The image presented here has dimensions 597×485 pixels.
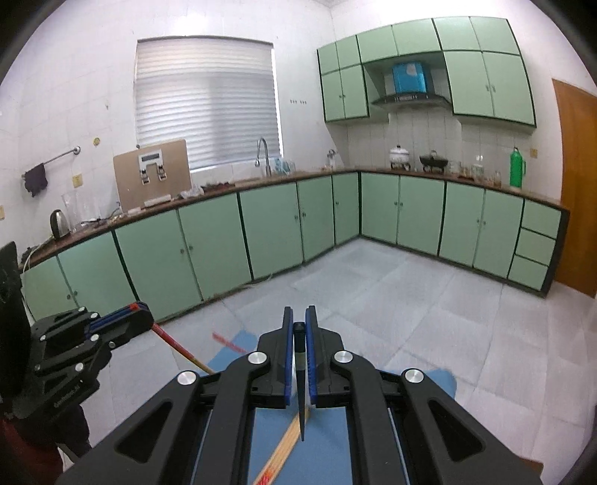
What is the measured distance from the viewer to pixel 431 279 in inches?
64.35

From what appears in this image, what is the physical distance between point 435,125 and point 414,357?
227.4 cm

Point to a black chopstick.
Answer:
(300, 391)

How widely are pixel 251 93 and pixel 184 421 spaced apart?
244.6cm

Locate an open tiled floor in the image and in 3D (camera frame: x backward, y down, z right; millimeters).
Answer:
(391, 291), at (-1580, 274, 691)

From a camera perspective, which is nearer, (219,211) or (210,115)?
(219,211)

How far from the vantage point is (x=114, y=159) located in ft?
3.45

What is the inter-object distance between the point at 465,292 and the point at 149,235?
2243 millimetres

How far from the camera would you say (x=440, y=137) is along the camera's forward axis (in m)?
1.87

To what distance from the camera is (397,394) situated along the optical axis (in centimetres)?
6.3

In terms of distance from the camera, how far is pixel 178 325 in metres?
1.38

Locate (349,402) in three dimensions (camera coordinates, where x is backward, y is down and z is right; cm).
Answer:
(-6.6, 5.1, 1.8)

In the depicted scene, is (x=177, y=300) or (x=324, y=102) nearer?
(x=177, y=300)

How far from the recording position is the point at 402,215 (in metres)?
2.07

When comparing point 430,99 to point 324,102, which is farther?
point 324,102

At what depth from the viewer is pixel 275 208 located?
1.72 m

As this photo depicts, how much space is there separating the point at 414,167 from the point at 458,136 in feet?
2.18

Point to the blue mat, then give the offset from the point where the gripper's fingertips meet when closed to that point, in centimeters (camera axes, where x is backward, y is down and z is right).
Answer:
(332, 447), offset (-16.6, 30.8, 5.9)

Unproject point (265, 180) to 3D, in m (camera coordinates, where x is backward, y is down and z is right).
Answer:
(-1.757, -0.591, -0.260)

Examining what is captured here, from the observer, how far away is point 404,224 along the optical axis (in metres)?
2.09

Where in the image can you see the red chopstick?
[179,347]
